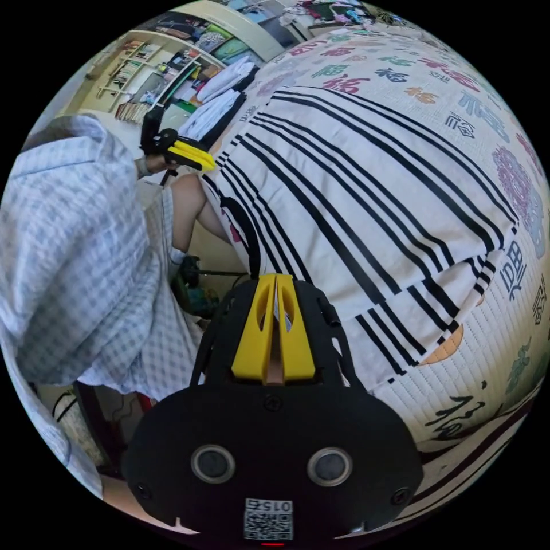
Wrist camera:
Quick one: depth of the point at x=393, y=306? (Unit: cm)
I'd estimate 17.2 centimeters.

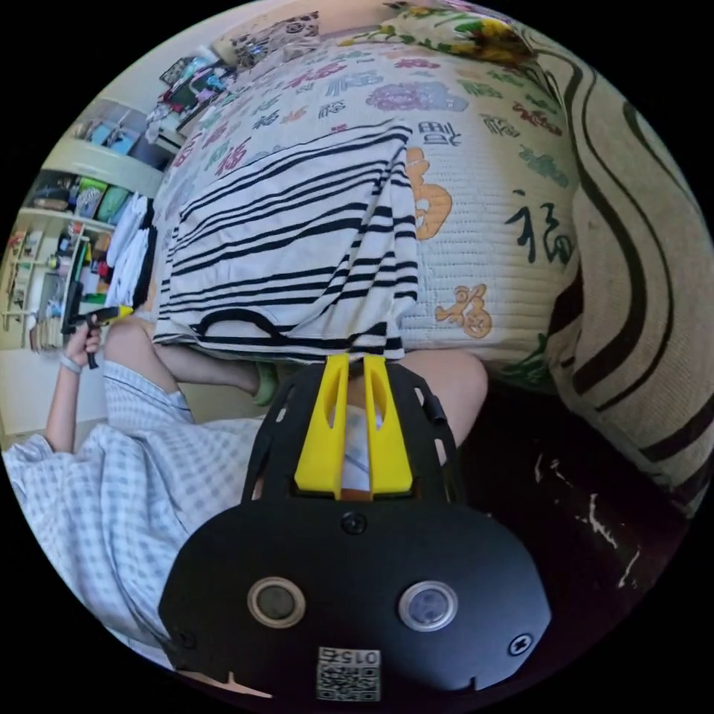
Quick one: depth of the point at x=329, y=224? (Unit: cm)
I'd estimate 26.0 centimeters.

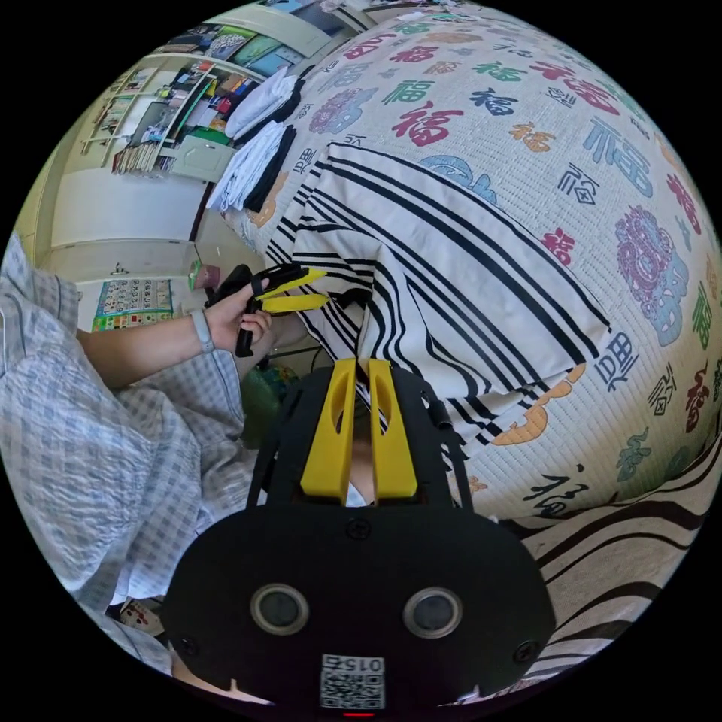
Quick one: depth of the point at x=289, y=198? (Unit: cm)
I'd estimate 43.7 centimeters.

